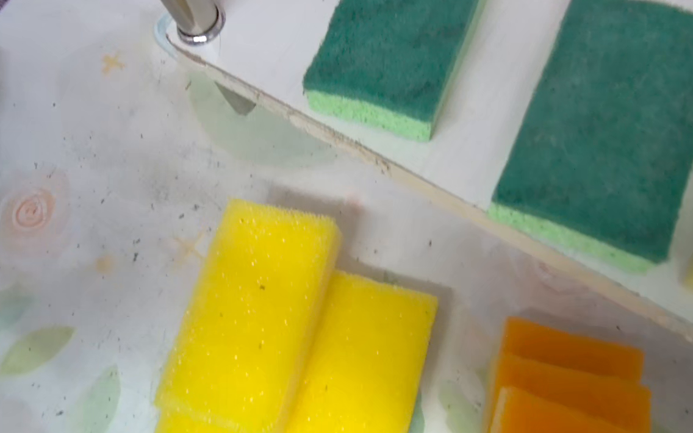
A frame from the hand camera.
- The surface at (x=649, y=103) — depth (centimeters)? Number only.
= 17.7
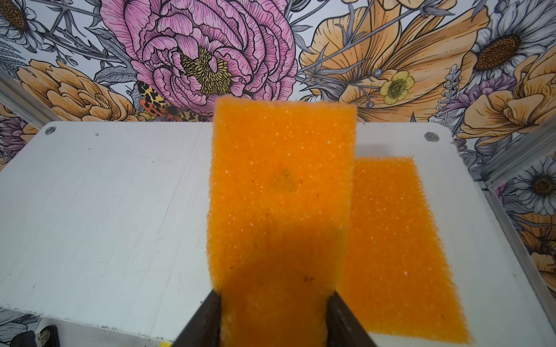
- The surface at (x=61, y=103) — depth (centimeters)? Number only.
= 49.3
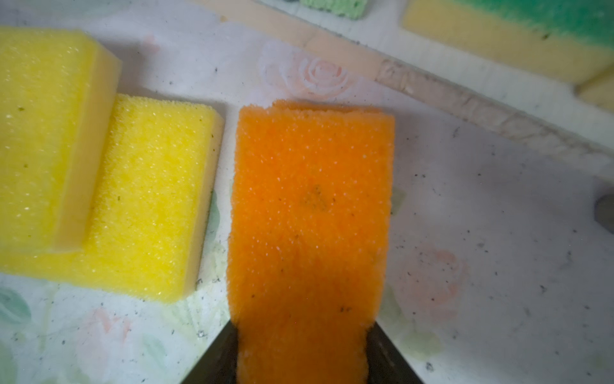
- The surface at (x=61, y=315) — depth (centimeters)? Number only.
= 15.0
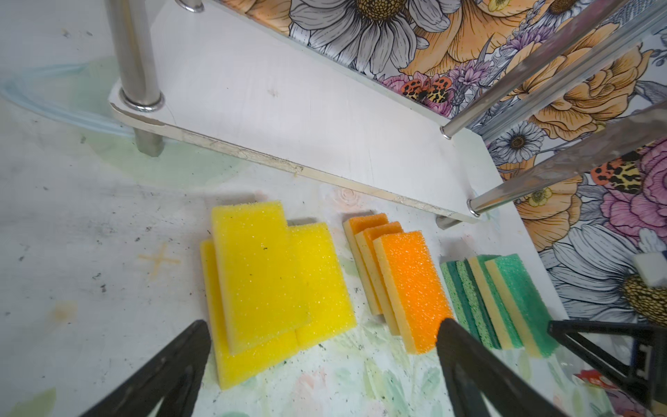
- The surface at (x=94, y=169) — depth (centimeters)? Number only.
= 21.6
